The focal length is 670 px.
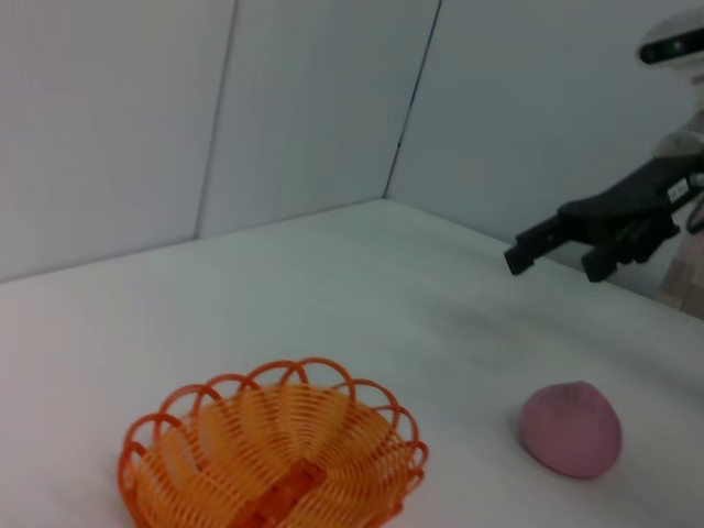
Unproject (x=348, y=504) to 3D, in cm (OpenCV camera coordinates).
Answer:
(0.2, 12.2, 34.6)

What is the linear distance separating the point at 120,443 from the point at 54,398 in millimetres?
50

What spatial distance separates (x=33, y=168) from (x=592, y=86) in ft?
2.064

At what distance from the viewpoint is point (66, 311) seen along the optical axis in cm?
45.7

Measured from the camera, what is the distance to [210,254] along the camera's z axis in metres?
0.605

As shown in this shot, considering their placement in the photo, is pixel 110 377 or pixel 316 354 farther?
pixel 316 354

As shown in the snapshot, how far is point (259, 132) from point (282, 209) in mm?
110

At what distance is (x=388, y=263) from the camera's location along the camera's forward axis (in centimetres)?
70.1

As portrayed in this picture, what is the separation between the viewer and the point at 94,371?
40.4 cm

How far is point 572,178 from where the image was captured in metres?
0.837

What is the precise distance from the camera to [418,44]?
84.3 cm

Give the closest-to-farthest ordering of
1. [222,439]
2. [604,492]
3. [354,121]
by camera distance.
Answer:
[222,439]
[604,492]
[354,121]

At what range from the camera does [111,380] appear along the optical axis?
40.0cm

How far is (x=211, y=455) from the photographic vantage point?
1.149 feet

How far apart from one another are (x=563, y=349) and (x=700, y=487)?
0.584 ft

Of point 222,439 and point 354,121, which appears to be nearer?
point 222,439

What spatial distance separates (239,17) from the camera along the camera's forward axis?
555 mm

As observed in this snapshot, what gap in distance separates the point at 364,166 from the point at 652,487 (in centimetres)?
52.0

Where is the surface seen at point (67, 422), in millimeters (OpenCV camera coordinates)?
(-146, 82, 356)

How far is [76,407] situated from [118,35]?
0.838ft

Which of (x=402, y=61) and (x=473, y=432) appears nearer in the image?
(x=473, y=432)

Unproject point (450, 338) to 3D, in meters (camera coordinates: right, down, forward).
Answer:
(0.090, 0.061, 0.570)

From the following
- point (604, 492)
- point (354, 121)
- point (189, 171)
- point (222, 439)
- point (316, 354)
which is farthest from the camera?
point (354, 121)
